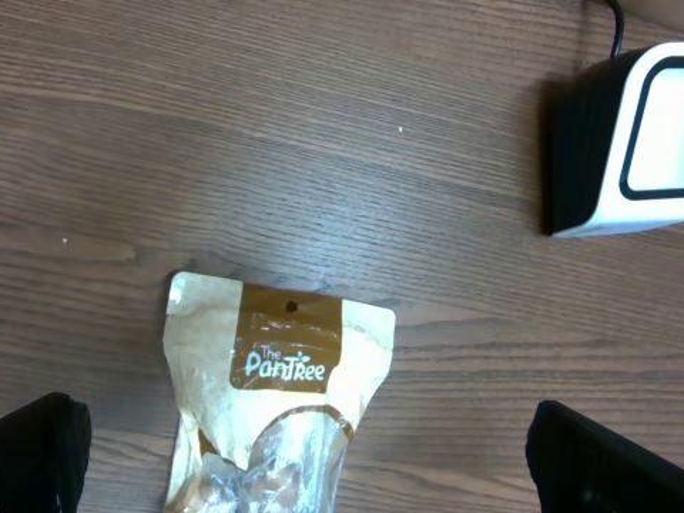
depth of the spot at pixel column 207, row 36 - 30.1 centimeters
nearer to lens (the spot at pixel column 653, row 376 / the spot at pixel column 71, row 258) - the spot at pixel column 71, row 258
the spot at pixel column 506, row 157 distance from lens - 35.9 centimeters
the spot at pixel column 126, row 291 z-depth - 29.2 centimeters
the spot at pixel column 476, row 362 depth - 35.7 centimeters
